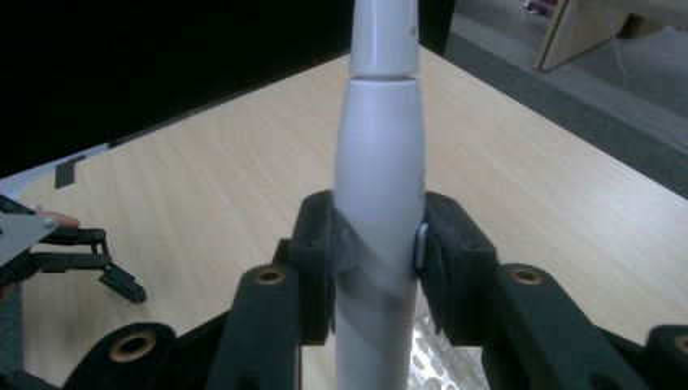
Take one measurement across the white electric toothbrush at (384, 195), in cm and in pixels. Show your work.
Real size ≈ 2.3 cm
Opposite edges: (335, 195), (424, 195)
Size in pixels = 424 - 335 = 89 px
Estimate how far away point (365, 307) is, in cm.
9.4
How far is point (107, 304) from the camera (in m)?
0.324
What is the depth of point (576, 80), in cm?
152.5
